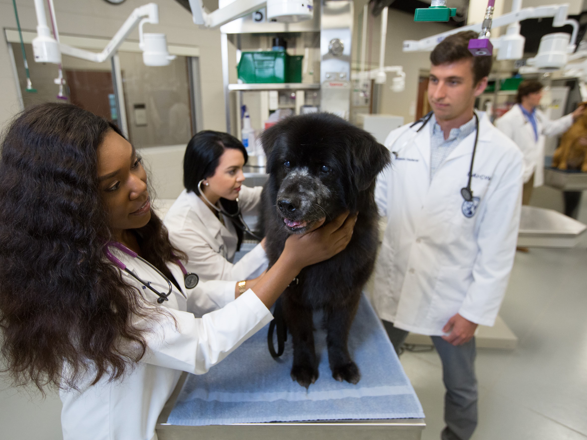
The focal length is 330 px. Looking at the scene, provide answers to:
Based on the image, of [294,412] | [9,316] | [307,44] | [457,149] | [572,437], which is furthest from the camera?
[307,44]

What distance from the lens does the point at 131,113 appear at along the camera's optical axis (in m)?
4.54

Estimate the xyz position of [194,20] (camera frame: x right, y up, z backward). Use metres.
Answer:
(-0.37, 0.75, -1.23)

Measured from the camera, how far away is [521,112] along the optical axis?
4.08 meters

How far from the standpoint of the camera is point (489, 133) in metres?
1.37

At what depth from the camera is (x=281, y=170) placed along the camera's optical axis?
1.11 meters

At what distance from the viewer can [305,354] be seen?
3.84ft

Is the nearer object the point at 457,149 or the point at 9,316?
the point at 9,316

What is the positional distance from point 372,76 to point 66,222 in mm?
3518

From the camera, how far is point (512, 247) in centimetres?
135

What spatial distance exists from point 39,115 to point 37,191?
0.60ft

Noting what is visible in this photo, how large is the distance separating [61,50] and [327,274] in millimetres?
1849

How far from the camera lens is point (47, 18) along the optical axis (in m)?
2.37

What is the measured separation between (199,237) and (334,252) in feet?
2.24

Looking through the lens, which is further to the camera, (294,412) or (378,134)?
(378,134)

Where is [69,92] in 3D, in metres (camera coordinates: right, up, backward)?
(-2.24, 1.27, -3.23)

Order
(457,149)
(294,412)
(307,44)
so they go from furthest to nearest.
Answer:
(307,44), (457,149), (294,412)

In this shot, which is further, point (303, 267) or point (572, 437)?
point (572, 437)

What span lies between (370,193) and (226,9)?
32.5 inches

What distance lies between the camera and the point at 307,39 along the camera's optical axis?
8.79 feet

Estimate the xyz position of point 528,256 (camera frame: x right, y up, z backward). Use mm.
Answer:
(2844, -447, -4150)

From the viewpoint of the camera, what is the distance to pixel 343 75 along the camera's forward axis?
2396 mm

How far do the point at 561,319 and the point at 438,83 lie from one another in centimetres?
267
